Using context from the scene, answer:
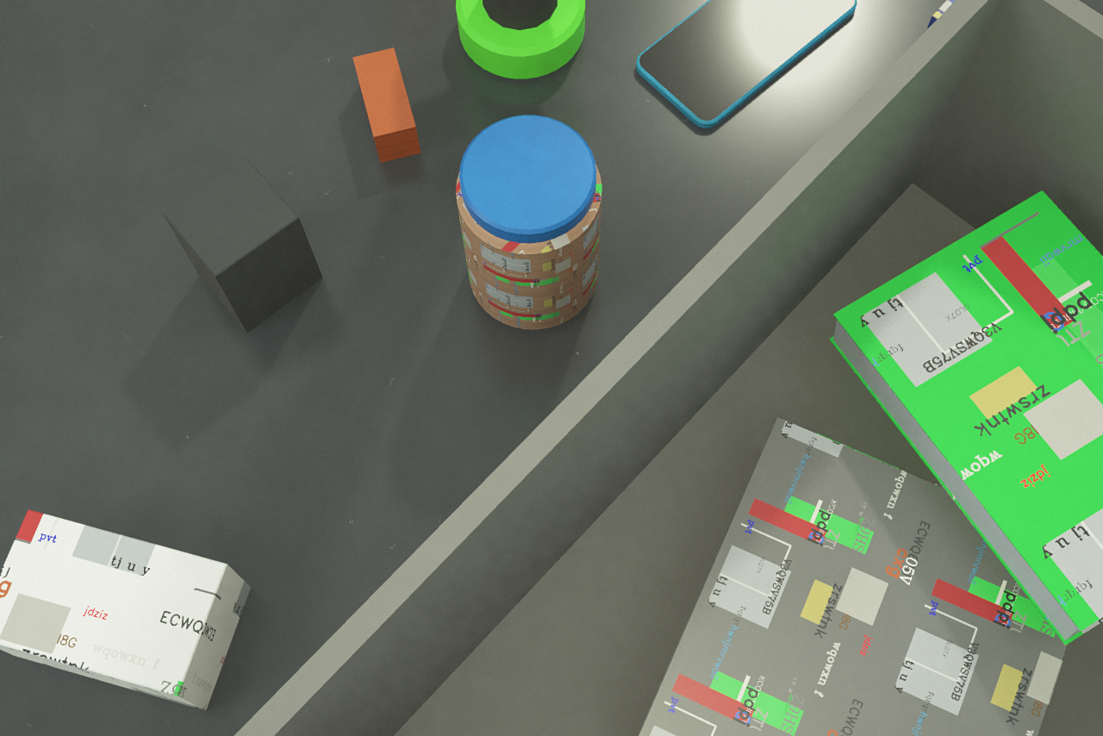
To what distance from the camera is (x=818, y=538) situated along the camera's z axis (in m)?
0.76

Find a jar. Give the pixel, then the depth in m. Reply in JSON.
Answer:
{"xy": [530, 221], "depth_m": 0.751}

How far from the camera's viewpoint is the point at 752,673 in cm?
72.9

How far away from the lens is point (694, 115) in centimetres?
92.4

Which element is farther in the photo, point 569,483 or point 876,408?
point 876,408

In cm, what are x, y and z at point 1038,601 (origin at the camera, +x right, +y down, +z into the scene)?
(26.5, 12.7, 71.2)

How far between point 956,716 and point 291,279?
48.5 centimetres

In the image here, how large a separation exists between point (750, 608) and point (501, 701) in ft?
0.52

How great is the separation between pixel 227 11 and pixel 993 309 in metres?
0.59

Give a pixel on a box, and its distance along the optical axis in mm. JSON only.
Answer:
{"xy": [118, 608], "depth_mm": 743}

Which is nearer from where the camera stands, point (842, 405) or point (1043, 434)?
point (1043, 434)

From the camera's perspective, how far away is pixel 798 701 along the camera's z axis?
72.3cm

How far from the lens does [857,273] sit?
88.1 cm

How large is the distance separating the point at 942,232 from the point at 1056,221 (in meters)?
0.12

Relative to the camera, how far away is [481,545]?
0.63 metres

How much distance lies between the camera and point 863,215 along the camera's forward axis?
84.3 centimetres

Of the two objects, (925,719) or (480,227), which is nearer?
(925,719)

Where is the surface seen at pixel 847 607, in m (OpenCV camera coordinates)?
(0.167, 0.135, 0.742)

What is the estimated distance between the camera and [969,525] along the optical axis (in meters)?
0.76
